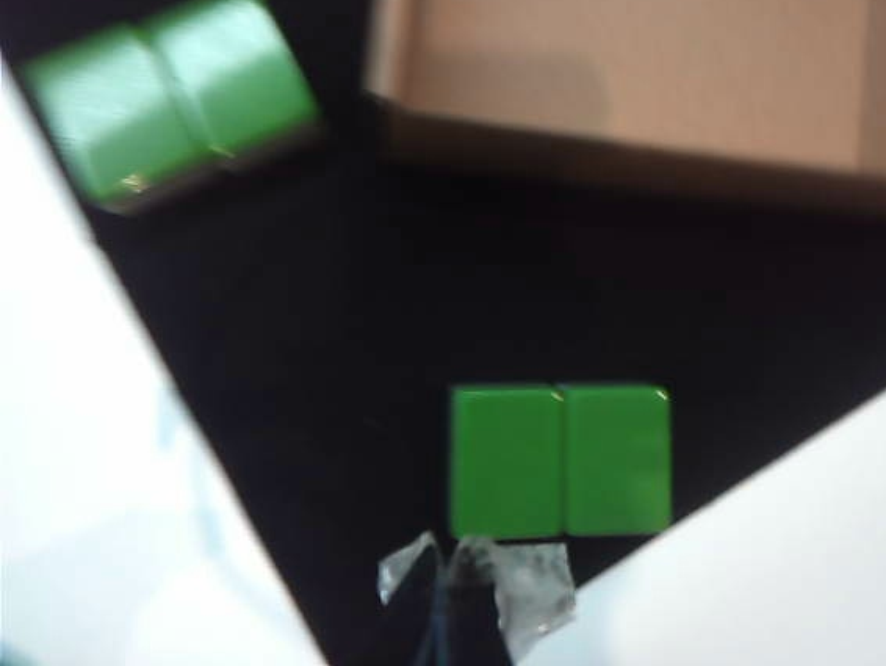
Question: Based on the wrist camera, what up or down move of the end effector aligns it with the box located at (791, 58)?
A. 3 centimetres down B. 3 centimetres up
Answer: B

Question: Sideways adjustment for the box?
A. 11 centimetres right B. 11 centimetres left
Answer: A

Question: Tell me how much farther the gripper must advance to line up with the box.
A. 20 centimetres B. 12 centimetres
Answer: A

